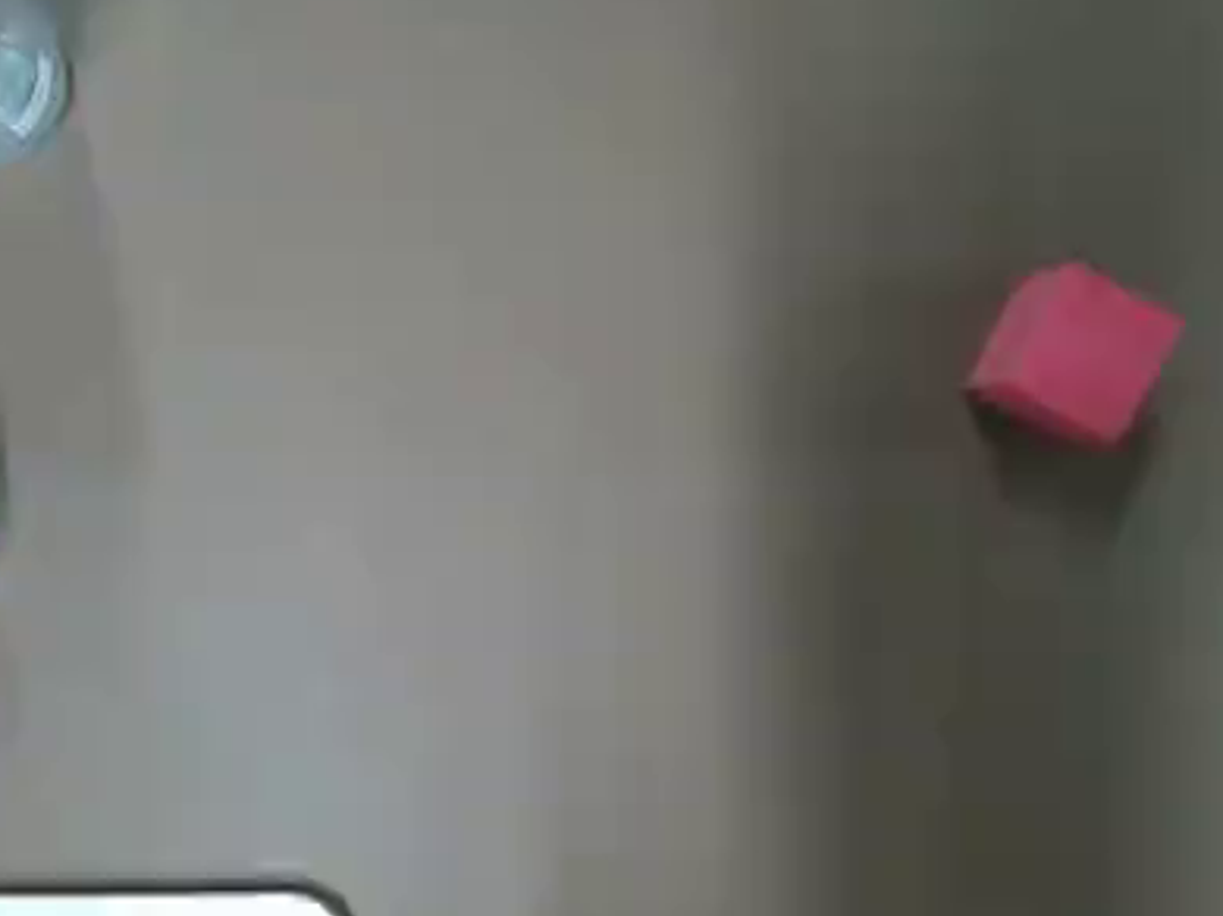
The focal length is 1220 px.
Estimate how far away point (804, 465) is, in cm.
61.3
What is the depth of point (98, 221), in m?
0.60
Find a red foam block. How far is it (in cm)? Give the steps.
Position in the image: (1077, 349)
Edge pixels: (1002, 317), (1148, 390)
Span in the image = sqrt((1148 - 1002)**2 + (390 - 317)**2) = 163 px
Physical span ~ 7.5 cm
Depth = focal length * physical span / span in the image = 1220 * 7.5 / 163 = 56.1 cm
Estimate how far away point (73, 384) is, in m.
0.61
